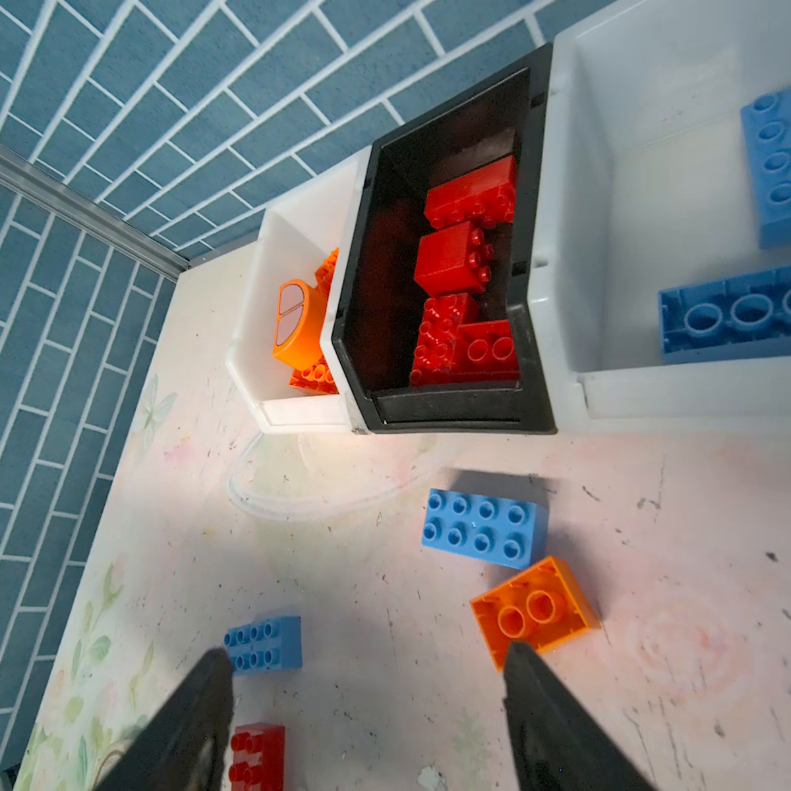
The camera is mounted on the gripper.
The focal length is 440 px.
Seen from the camera, does reaching the red lego near (478,196) from its left put the hand between the blue brick near (263,646) and the red lego near (478,196)? Answer: yes
From the camera's view, is the claim 'the red lego near (478,196) is not left of the blue brick near (263,646)' mistaken? Answer: no
